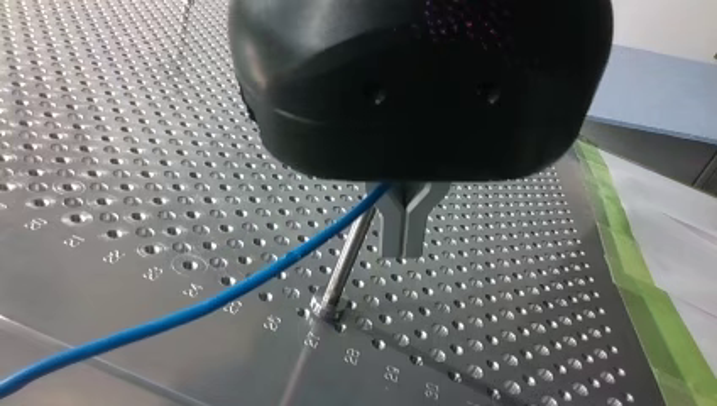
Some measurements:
(1) Work out how far point (227, 220) is from the camera's viewpoint. Use centimeters. Roughly is fine. Reply in plain English.
Solution: Point (227, 220) sits about 29cm away.
(2) Identify the one closer to the camera: the post seen at (345, 264) or point (506, 251). Reply in plain English.
Solution: The nearer one is the post seen at (345, 264).
(3) So how far is the post seen at (345, 264) from point (506, 251) (centimeters)? Roughly is fine. Reply in plain English.
Solution: Looks like 18cm.
(4) Give an estimate of the distance between point (616, 60) and point (465, 192). Use centimeters. Roughly is fine. Reply in plain English.
Solution: Approximately 79cm.
